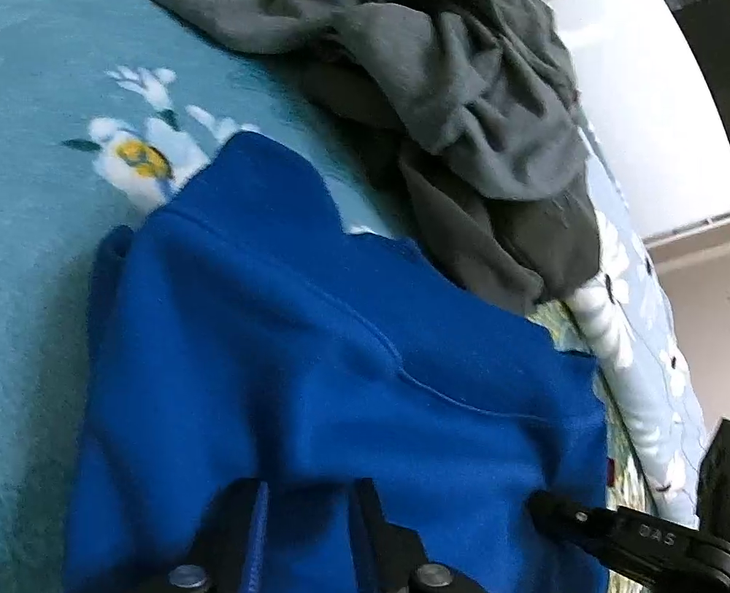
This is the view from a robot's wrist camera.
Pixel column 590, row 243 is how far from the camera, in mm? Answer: Roughly 347 millimetres.
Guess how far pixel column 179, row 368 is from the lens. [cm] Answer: Roughly 10.5 centimetres.
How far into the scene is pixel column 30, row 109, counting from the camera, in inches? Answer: Roughly 5.6 inches.
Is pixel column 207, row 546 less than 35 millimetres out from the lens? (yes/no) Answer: No.
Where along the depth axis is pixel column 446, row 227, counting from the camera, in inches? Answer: Roughly 10.5 inches.
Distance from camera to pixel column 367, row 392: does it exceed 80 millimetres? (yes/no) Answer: Yes.
